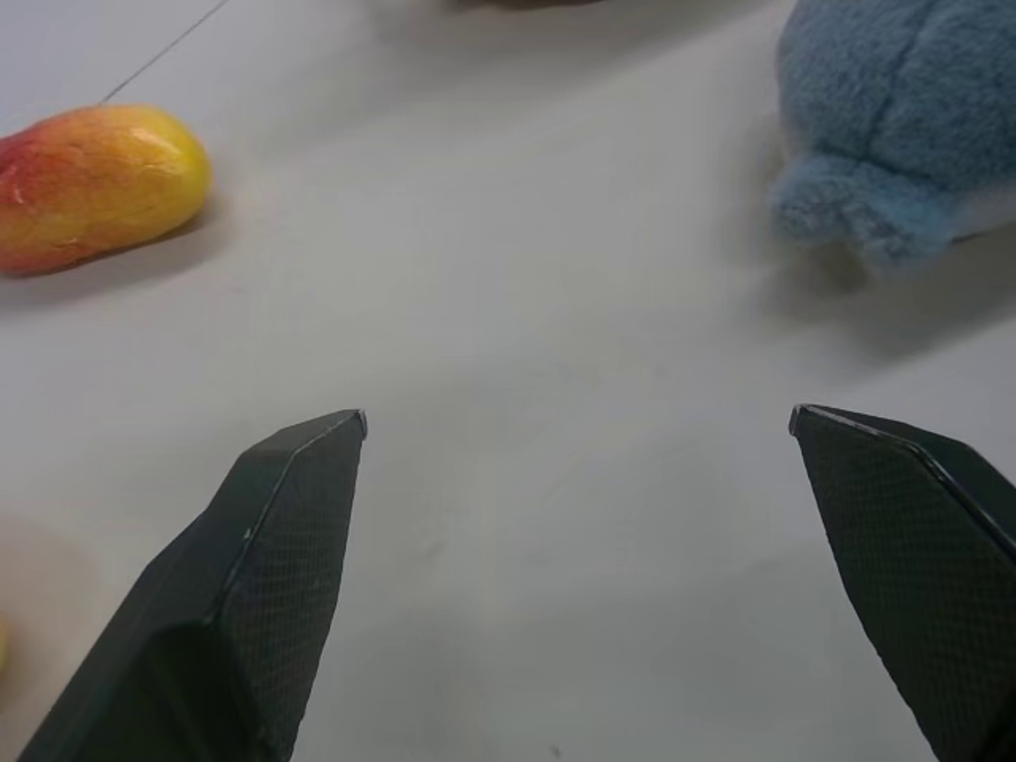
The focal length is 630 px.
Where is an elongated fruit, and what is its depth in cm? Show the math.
Position in the image: (97, 181)
Opposite edges: (72, 110), (115, 251)
Apparent size = sqrt((115 - 72)**2 + (251 - 110)**2) = 147 px
Physical size ~ 4.7 cm
Distance from the camera = focal length * physical size / apparent size = 630 * 4.7 / 147 = 20.1 cm
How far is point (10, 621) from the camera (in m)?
0.14
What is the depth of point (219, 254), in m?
0.20
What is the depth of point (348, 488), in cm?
9.4
